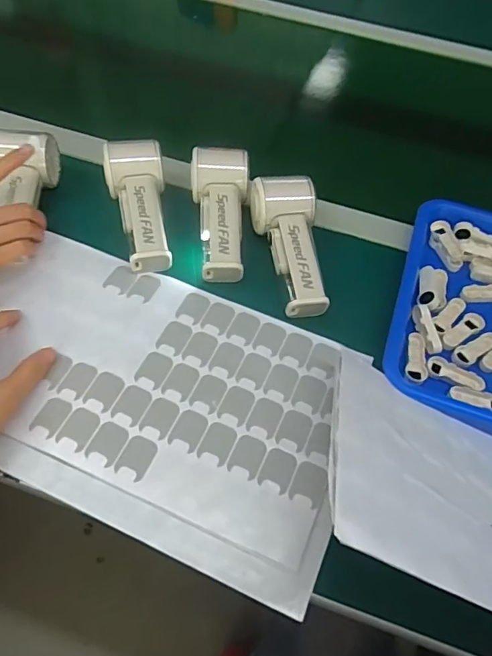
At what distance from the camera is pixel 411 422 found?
375 millimetres

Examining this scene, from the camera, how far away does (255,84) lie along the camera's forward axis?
3.607 ft

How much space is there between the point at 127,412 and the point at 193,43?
36.94 inches

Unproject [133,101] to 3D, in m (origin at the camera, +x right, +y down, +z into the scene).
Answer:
(-0.260, -0.523, 1.127)

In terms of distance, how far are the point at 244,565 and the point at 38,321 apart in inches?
10.86

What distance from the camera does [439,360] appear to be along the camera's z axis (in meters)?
0.442

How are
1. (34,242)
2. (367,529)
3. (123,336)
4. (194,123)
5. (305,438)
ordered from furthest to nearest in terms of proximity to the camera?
(194,123) > (34,242) > (123,336) > (305,438) > (367,529)

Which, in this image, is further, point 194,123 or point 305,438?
point 194,123

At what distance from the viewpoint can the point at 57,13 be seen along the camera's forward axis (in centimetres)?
95.8

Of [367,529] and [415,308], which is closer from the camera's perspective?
[367,529]

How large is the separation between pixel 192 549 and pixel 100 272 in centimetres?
26.8

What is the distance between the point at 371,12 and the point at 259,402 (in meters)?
0.940

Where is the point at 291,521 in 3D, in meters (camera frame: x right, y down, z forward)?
(0.034, 0.145, 0.367)

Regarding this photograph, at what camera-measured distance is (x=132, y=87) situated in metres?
1.107

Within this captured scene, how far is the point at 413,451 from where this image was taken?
348 mm

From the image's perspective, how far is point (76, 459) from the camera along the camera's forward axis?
1.252 ft

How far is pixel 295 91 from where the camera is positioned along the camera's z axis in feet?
3.548

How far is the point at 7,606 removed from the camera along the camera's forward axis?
975mm

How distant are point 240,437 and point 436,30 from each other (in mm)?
956

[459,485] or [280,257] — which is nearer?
[459,485]

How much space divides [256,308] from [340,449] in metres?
0.207

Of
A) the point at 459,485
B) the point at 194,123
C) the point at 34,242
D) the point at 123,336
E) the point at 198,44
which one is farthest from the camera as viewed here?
the point at 194,123

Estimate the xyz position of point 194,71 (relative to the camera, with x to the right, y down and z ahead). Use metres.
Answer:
(-0.115, -0.576, 1.096)
